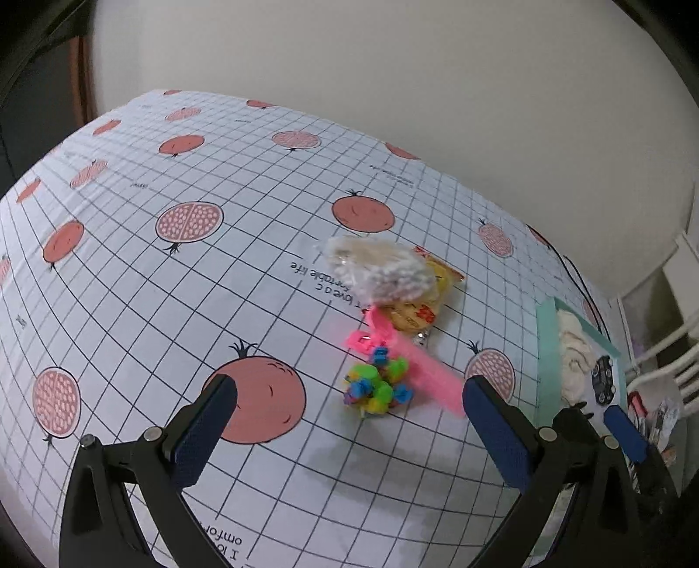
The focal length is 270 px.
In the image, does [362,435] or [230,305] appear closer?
[362,435]

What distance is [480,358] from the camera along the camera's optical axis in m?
0.227

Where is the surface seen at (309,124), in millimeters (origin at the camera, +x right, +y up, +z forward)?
(-66, 298, 386)

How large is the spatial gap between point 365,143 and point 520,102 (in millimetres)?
287

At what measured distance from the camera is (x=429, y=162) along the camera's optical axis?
409 millimetres

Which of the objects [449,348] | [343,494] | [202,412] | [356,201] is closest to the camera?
[202,412]

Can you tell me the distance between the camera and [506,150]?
354 mm

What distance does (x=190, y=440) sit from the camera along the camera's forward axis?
64 millimetres

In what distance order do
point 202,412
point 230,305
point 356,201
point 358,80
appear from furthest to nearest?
point 358,80
point 356,201
point 230,305
point 202,412

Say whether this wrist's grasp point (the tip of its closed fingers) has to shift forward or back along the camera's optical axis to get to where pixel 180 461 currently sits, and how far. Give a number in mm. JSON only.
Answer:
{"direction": "back", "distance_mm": 74}

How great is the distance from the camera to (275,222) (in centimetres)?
25.0

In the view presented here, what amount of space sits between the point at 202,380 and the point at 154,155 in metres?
0.333

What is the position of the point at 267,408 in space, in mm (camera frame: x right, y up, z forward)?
(-54, -73, 163)

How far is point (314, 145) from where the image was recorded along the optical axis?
1.146ft

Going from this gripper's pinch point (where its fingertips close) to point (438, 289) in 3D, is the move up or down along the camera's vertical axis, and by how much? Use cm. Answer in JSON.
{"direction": "up", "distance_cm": 4.3}

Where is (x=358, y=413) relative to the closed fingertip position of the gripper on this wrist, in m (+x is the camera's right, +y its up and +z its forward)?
(0.007, -0.046, 0.046)

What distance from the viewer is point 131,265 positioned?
18.4 cm

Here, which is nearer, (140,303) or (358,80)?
(140,303)

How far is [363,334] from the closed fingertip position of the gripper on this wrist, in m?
0.075

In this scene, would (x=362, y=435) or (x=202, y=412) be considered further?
(x=362, y=435)

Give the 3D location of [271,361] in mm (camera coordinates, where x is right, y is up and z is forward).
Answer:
(-54, -44, 181)

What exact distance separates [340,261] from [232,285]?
9.0 centimetres

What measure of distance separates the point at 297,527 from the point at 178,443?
124 mm

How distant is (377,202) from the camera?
1.002ft

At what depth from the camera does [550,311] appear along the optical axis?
25.8 centimetres

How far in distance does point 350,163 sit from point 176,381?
334 millimetres

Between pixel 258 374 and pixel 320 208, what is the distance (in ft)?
0.603
